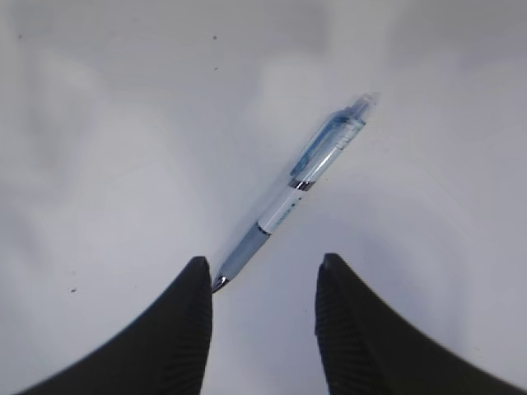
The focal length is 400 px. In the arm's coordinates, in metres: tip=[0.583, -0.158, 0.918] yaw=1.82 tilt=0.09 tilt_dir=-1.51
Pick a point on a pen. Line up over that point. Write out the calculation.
Pen: at (347, 123)
Where the gripper would land: (275, 141)
Error right in the image ≈ 0.038 m
Error up in the image ≈ 0.013 m
Image right, in the arm's axes = (cos(yaw), sin(yaw)) = (cos(1.82), sin(1.82)) = (-0.247, 0.969)
Image up, in the arm's axes = (-sin(yaw), cos(yaw)) = (-0.969, -0.247)
Move = error right × image right + error up × image up = 0.038 × (-0.247, 0.969) + 0.013 × (-0.969, -0.247) = (-0.022, 0.034) m
New position = tip + move = (0.583, -0.158) + (-0.022, 0.034) = (0.561, -0.124) m
Length of the move = √((-0.022)² + 0.034²) = 0.040 m
Lined up before moving (within 0.02 m)? 0.040 ≥ 0.02, so no
